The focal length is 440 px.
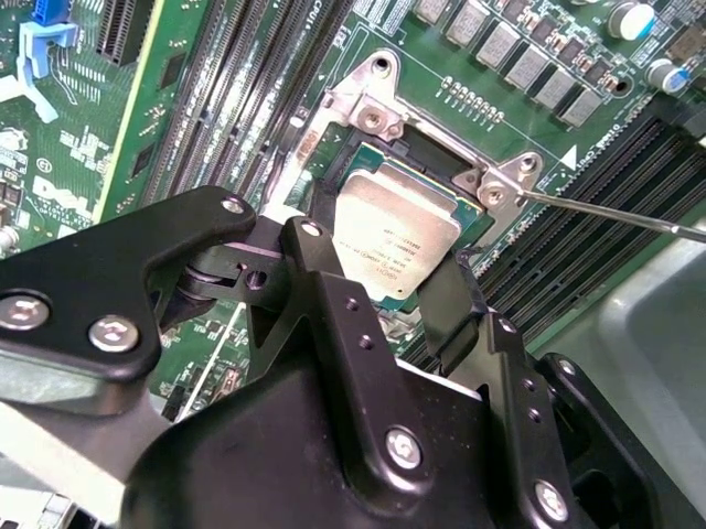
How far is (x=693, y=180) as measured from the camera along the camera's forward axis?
13.7 cm

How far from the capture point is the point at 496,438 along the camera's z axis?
3.16 inches

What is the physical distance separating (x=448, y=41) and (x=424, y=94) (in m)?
0.015

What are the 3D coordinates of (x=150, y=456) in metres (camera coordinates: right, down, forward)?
(-0.025, 0.025, 0.054)

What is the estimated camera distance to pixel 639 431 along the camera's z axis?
137 mm

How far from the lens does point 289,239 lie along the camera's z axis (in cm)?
10.7

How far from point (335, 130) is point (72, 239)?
85mm

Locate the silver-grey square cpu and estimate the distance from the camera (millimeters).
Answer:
(396, 234), 145 millimeters

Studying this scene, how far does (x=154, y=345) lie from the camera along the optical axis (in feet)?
0.210

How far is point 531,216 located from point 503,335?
0.054 meters

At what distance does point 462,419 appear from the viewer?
3.31 inches

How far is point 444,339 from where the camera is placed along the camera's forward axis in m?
0.131

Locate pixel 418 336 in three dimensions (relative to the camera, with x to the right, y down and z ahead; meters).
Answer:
(0.028, 0.032, 0.185)

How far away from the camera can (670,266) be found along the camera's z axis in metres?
0.155

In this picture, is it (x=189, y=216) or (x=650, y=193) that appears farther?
(x=650, y=193)

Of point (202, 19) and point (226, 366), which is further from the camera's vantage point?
point (226, 366)

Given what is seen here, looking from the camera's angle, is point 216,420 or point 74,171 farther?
point 74,171

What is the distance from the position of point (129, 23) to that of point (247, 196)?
0.059 m
